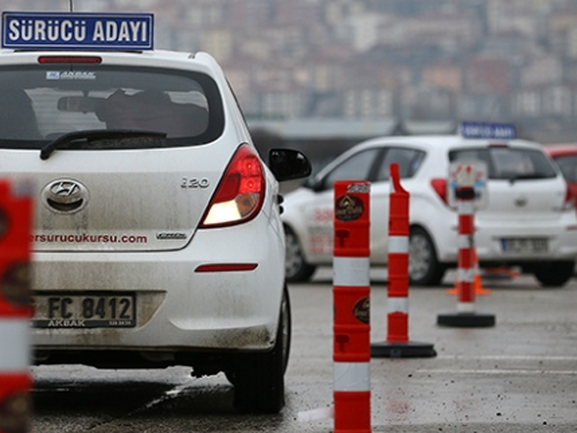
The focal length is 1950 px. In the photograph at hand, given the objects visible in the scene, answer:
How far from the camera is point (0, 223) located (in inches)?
136

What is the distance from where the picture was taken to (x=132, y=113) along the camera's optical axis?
25.7ft

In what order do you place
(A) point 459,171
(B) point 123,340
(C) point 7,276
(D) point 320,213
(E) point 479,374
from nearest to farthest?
(C) point 7,276 < (B) point 123,340 < (E) point 479,374 < (A) point 459,171 < (D) point 320,213

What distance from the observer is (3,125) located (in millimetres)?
7772

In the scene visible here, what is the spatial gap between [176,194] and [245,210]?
11.2 inches

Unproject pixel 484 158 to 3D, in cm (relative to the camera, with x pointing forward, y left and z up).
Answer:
(1869, -187, 56)

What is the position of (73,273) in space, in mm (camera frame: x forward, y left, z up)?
(7449, 822, -218)

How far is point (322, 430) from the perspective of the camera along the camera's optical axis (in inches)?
297

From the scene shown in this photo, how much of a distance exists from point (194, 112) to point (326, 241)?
35.7ft

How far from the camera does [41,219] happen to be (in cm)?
752

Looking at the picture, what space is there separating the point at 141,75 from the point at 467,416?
1.93 meters

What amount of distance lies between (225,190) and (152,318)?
0.59 m

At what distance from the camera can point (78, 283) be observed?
745 centimetres

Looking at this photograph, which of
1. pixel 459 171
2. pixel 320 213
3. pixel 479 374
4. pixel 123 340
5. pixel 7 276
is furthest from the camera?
pixel 320 213

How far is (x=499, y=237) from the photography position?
59.7 feet

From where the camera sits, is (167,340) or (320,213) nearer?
(167,340)

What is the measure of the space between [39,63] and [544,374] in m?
3.24

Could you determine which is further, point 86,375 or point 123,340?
point 86,375

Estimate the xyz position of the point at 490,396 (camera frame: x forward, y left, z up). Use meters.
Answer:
(8.77, -0.90, -0.80)

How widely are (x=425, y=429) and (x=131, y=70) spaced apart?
190 centimetres

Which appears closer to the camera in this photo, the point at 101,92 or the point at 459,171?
the point at 101,92

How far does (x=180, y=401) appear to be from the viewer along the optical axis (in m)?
8.57

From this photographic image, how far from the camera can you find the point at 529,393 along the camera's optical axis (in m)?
8.91
